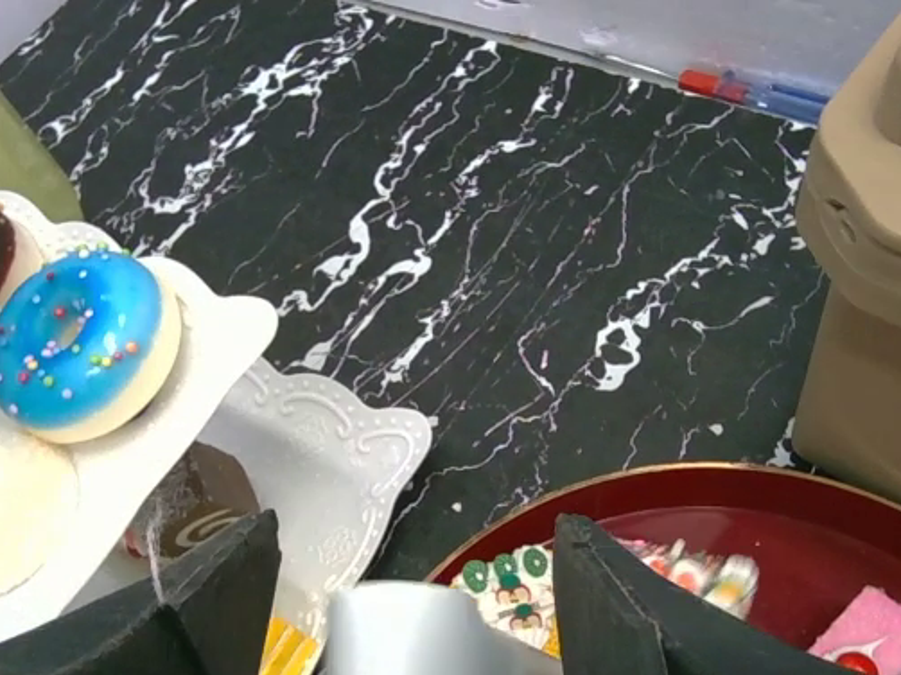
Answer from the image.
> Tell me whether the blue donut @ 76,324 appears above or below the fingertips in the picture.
The blue donut @ 76,324 appears above the fingertips in the picture.
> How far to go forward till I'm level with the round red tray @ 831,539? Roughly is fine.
Close to 9 cm.
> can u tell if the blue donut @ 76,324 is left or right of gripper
Confirmed: left.
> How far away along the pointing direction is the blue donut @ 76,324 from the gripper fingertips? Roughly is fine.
About 11 cm, forward only.
